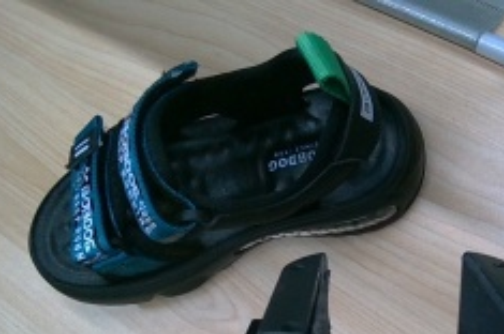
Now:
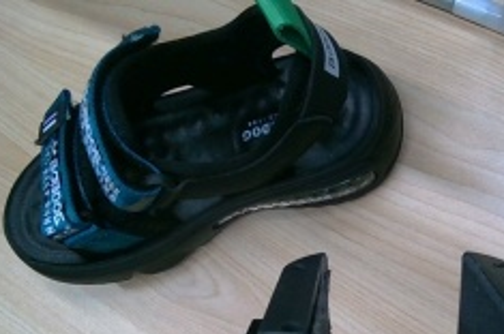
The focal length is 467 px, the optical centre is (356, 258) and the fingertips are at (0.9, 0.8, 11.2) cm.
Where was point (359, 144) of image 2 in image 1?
[384, 180]
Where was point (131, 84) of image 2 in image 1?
[168, 118]
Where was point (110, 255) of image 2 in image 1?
[133, 279]
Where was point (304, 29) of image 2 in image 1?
[344, 79]
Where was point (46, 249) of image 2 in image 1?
[70, 270]
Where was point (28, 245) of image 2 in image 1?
[53, 265]
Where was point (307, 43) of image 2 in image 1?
[347, 92]
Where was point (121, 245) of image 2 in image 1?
[145, 269]
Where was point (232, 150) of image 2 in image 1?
[258, 180]
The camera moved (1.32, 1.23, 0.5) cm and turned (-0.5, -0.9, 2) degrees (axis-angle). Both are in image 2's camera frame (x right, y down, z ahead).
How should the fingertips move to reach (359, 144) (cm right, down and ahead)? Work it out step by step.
In image 1: (384, 180)
Lens distortion: small
Corrected for the turn = (384, 180) rotated by (0.5, 0.9, -2) degrees = (389, 175)
Shift in y = 175 - 144 = 31 px
Pixels from centre = 175 - 258 = -83 px
Depth = (focal length * move down - pixels from centre * move ahead) / shift = (467 * 1.23 - (-83) * 0.5) / 31 = (574.41 - (-41.5)) / 31 = 615.91 / 31 = 19.9 cm
Right of the camera = (x - centre x) * depth / focal length = (359 - 356) * 19.9 / 467 = 0.1 cm
Down from the camera = (y - centre y) * depth / focal length = (144 - 258) * 19.9 / 467 = -4.9 cm
From the fingertips = (right, down, depth) - fingertips = (0.1, -4.9, 19.9) - (0.9, 0.8, 11.2) = (-0.8, -5.7, 8.7) cm
Between the fingers? no
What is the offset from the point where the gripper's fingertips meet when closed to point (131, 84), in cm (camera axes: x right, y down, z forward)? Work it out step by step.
In image 1: (168, 118)
Lens distortion: small
Corrected for the turn = (168, 118) rotated by (0.5, 0.9, -2) degrees = (171, 121)
Shift in x = 171 - 131 = 40 px
Pixels from centre = 171 - 356 = -185 px
Depth = (focal length * move right - pixels from centre * move ahead) / shift = (467 * 1.32 - (-185) * 0.5) / 40 = (616.44 - (-92.5)) / 40 = 708.94 / 40 = 17.7 cm
Right of the camera = (x - centre x) * depth / focal length = (131 - 356) * 17.7 / 467 = -8.5 cm
Down from the camera = (y - centre y) * depth / focal length = (84 - 258) * 17.7 / 467 = -6.6 cm
From the fingertips = (right, down, depth) - fingertips = (-8.5, -6.6, 17.7) - (0.9, 0.8, 11.2) = (-9.4, -7.4, 6.5) cm
Between the fingers? no
